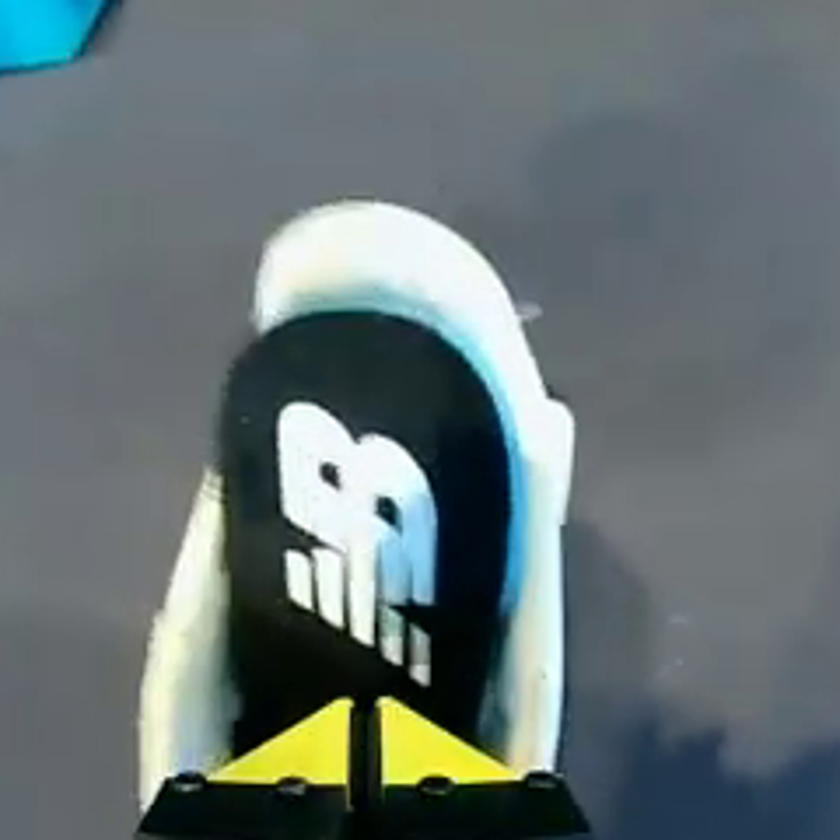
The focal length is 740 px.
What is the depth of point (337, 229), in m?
0.123
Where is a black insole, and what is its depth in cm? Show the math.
Position in the image: (362, 432)
Opposite edges: (225, 535), (508, 519)
Apparent size = sqrt((508 - 225)^2 + (535 - 519)^2) = 283 px
Physical size: about 5.2 cm
Distance from the camera = focal length * physical size / apparent size = 740 * 5.2 / 283 = 13.6 cm
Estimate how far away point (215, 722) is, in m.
0.128
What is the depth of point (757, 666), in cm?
20.3
